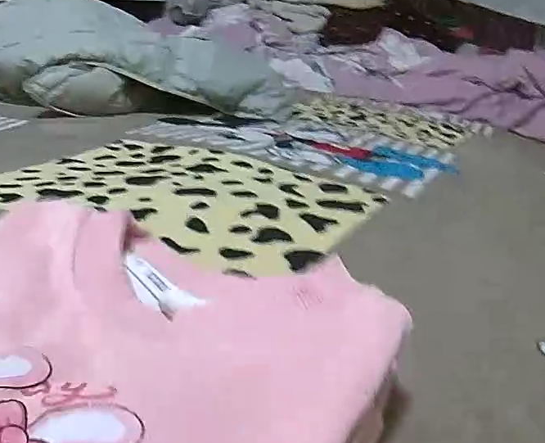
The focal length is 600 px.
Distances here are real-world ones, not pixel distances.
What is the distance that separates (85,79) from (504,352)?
68.7cm

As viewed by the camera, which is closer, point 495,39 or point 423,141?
point 423,141

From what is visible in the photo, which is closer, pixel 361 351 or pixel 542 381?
pixel 361 351

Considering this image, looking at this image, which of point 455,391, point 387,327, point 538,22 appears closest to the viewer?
point 387,327

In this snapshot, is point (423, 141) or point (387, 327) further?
point (423, 141)

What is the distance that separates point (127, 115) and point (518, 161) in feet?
1.92

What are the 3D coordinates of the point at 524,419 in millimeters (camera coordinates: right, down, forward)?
(118, 82, 249)

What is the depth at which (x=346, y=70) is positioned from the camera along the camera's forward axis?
4.273ft

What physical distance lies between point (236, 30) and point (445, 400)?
4.273 ft

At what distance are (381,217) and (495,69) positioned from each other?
3.061 feet

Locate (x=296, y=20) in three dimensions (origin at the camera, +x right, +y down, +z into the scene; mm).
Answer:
(76, -489, 1435)

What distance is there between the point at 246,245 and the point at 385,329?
17.8cm

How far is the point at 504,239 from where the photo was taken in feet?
1.61

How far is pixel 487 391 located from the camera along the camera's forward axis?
0.879 ft

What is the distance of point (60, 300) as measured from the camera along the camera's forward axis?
230mm

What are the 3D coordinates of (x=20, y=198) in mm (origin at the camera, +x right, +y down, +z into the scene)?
(-193, -22, 446)

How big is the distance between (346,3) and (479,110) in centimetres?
50.3

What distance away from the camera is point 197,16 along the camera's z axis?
4.974ft

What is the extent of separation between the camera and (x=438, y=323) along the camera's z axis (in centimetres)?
32.7

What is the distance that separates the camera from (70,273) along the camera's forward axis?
0.24 metres

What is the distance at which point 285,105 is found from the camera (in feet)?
3.13

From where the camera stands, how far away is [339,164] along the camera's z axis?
2.135 feet

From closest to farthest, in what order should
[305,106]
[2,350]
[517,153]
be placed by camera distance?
[2,350], [517,153], [305,106]
